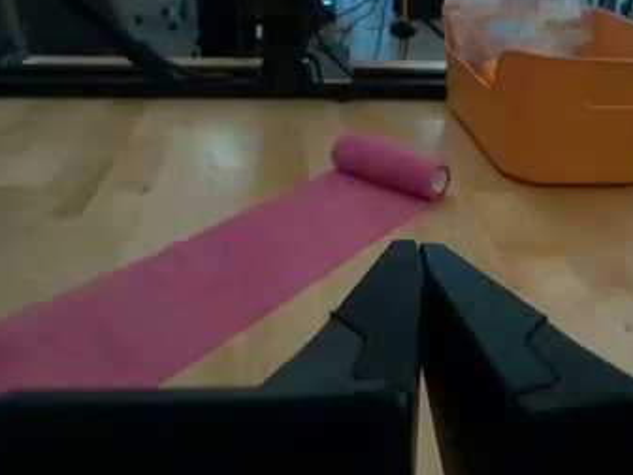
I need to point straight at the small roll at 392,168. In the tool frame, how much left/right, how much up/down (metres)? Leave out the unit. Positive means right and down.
(0.016, 0.128)

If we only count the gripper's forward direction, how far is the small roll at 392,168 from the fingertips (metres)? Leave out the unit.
0.377

